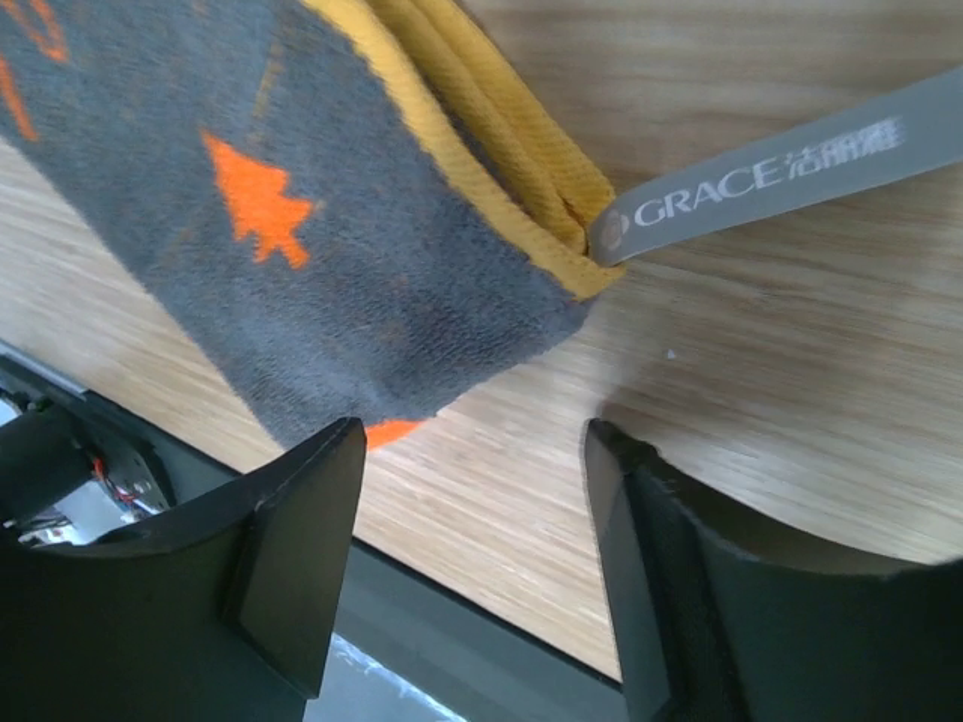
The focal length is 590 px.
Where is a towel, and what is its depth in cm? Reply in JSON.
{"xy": [339, 188], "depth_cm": 13.2}
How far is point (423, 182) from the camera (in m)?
0.117
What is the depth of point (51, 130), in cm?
17.6
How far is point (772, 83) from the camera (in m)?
0.090
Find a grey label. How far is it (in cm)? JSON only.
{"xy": [905, 134], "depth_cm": 8.1}
